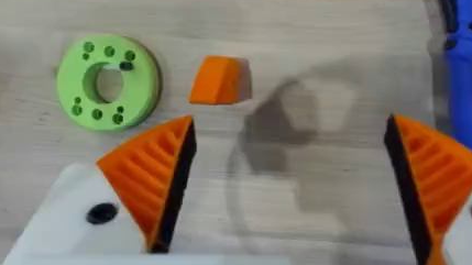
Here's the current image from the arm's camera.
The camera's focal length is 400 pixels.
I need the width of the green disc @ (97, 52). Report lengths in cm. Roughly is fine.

I'd estimate 9 centimetres.

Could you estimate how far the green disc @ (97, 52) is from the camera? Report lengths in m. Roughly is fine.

Estimated at 0.36 metres.

